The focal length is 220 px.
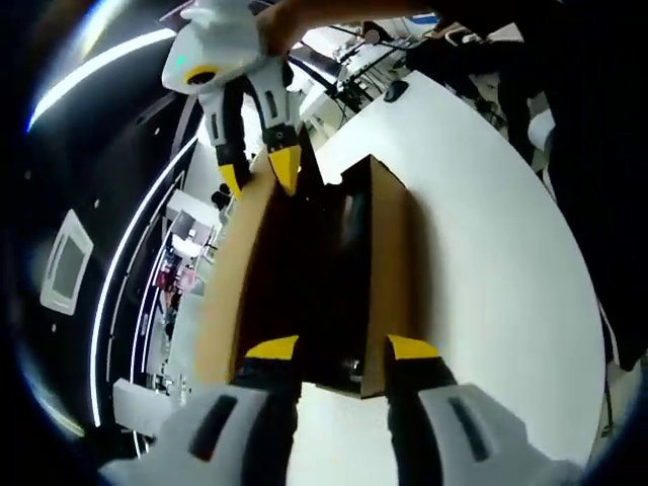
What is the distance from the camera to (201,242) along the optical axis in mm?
2949

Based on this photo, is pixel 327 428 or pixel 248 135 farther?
pixel 248 135

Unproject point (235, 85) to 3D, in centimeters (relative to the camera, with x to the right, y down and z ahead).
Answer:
(-9.9, -15.4, 14.3)

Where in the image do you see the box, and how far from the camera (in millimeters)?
(390,253), 233 millimeters

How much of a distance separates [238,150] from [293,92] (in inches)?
3.26

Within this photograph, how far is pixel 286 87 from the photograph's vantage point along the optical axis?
13.8cm

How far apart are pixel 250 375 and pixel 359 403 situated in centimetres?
23.2

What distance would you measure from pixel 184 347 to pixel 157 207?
4909mm

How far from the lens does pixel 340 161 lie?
1.879ft

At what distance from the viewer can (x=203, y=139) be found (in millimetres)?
4025

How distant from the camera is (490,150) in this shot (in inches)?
8.92

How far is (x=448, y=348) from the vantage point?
187 millimetres

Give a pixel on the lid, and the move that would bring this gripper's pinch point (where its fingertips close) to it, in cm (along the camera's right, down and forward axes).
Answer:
(228, 304), offset (-7.3, -1.1, 0.4)

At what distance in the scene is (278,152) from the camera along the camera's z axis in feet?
0.560

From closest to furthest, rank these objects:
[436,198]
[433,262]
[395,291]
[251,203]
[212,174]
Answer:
[251,203] < [395,291] < [433,262] < [436,198] < [212,174]

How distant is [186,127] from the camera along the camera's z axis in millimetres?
3297

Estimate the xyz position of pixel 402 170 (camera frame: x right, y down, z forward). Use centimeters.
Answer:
(11.8, -13.8, 36.0)

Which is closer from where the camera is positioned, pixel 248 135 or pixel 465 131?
pixel 465 131

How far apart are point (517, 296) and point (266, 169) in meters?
0.290
